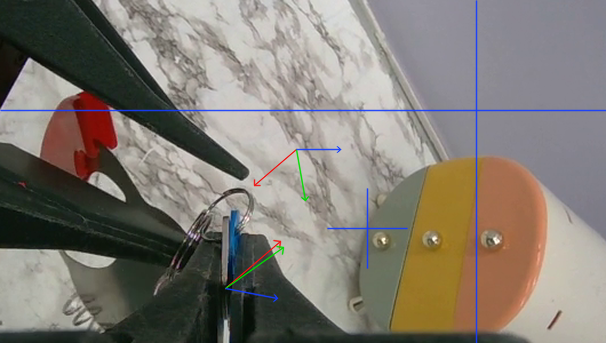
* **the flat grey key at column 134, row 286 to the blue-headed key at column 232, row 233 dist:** 0.047 m.
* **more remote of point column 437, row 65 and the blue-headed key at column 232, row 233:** Point column 437, row 65.
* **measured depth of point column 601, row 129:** 0.670 m.
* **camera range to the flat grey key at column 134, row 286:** 0.157 m.
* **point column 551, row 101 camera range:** 0.692 m.
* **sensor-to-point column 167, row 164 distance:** 0.542 m.
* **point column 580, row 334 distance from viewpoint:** 0.533 m.
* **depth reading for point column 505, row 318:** 0.483 m.
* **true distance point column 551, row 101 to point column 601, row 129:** 0.070 m.
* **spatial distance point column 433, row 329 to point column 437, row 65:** 0.412 m.
